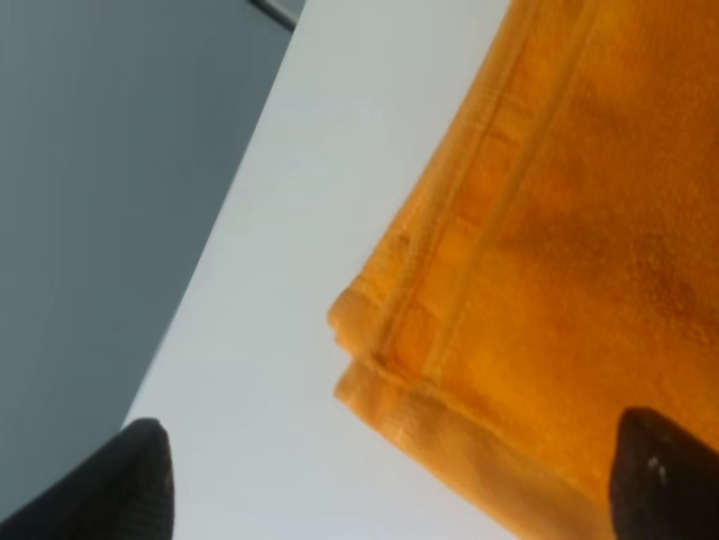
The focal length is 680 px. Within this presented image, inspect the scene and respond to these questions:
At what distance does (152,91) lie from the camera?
336mm

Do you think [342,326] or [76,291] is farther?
[76,291]

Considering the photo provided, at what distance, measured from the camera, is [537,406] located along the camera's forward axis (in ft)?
0.54

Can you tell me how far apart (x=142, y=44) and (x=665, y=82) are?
24.9 centimetres

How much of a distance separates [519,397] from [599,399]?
19mm

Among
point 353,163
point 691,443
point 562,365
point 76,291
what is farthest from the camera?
point 76,291

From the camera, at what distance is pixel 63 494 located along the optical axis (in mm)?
94

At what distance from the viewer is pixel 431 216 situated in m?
0.19

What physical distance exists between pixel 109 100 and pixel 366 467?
224 mm

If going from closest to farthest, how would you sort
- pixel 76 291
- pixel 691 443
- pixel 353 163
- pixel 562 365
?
1. pixel 691 443
2. pixel 562 365
3. pixel 353 163
4. pixel 76 291

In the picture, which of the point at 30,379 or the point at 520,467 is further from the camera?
the point at 30,379

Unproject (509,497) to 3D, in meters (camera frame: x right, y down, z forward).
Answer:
(0.035, 0.054, 0.167)

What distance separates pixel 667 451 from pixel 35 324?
1.036 feet

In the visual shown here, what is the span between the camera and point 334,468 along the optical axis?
0.672ft

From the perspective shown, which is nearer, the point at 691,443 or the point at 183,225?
the point at 691,443

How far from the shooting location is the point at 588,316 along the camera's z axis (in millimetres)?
161

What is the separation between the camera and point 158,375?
0.816 feet

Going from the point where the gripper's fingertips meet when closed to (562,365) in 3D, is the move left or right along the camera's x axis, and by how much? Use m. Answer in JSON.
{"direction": "right", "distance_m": 0.044}

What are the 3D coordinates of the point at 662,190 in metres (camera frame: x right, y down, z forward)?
(0.068, -0.019, 0.157)

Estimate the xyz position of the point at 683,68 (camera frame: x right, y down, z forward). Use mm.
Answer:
(73, -47, 158)

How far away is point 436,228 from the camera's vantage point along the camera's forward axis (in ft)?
0.63

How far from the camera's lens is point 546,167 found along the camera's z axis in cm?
17.2

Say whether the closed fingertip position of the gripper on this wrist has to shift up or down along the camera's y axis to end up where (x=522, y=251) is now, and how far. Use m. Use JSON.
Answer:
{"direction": "up", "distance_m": 0.036}

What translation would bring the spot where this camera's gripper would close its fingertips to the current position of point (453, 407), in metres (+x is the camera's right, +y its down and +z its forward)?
(0.019, 0.005, 0.054)

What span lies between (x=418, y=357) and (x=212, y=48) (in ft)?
0.74

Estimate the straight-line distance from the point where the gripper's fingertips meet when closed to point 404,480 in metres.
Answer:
0.07

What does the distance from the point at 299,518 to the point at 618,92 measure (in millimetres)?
149
